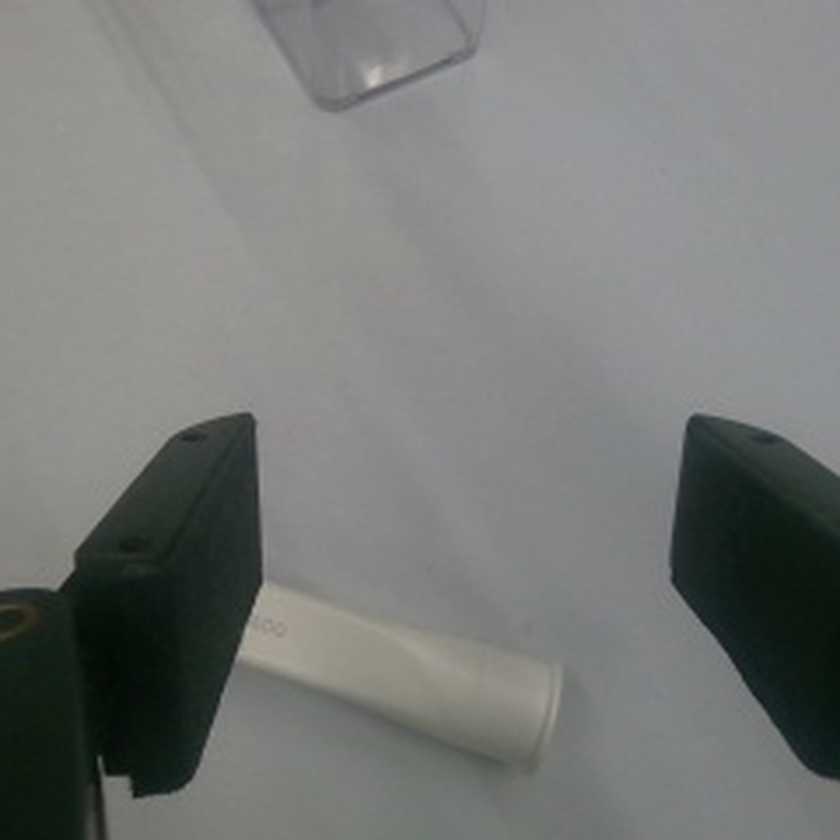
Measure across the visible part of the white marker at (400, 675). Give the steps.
Physical size ≈ 2.1 cm
Edge pixels: (388, 719), (414, 628)
Size in the image = √((414 − 388)² + (719 − 628)²) = 95 px
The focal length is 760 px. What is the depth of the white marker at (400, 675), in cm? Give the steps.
Depth = focal length × physical size ÷ size in the image = 760 × 2.1 ÷ 95 = 16.8 cm
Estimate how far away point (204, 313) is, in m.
0.215
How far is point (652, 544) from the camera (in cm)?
20.5
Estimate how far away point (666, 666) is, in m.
0.195
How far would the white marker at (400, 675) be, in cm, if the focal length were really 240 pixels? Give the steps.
Depth = focal length × physical size ÷ size in the image = 240 × 2.1 ÷ 95 = 5.3 cm
